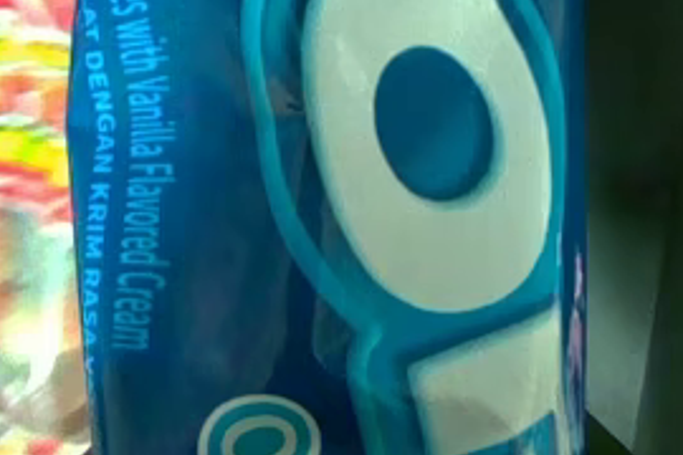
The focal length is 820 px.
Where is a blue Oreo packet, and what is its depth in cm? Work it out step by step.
Pixel: (327, 66)
Edge pixels: (74, 182), (583, 182)
Size in the image = 583 - 74 = 509 px
Actual size ~ 4.2 cm
Depth = focal length * actual size / size in the image = 820 * 4.2 / 509 = 6.8 cm
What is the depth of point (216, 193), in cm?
6.3
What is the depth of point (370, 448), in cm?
6.4
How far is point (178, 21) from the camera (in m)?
0.06
